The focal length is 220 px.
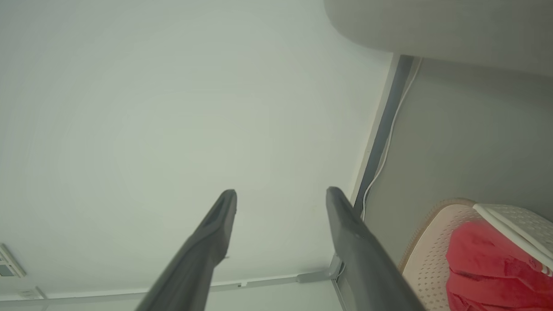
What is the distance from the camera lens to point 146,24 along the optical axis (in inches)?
20.93

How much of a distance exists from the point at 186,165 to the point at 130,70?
0.917ft

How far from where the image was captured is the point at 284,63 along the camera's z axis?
0.622m

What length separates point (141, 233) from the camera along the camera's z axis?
746 millimetres

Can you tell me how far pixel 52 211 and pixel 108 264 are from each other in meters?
0.263

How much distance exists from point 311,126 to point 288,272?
662 mm

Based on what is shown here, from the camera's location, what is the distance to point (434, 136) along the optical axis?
572mm

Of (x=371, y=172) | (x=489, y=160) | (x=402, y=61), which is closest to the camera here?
(x=489, y=160)

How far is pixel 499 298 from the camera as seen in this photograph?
330mm

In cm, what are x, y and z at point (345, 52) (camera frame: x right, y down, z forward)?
(19.0, -28.3, 64.1)

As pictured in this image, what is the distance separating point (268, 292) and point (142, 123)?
0.860 metres

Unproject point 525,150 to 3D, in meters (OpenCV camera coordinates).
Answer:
(0.442, -0.010, 0.377)

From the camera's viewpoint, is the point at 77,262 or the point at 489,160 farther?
the point at 77,262

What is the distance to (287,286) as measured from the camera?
0.998 m

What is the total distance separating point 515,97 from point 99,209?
1.077 meters

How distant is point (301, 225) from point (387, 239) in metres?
0.310

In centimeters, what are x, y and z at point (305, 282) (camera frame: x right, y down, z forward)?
(13.6, 59.8, 100.2)

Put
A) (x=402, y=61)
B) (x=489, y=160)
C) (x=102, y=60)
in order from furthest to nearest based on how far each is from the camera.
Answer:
(x=402, y=61), (x=102, y=60), (x=489, y=160)

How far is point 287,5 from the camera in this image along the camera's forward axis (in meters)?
0.571

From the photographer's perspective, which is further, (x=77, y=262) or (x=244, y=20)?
(x=77, y=262)

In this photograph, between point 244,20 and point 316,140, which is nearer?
point 244,20

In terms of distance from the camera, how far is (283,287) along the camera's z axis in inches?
38.97

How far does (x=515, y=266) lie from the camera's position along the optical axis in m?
0.302
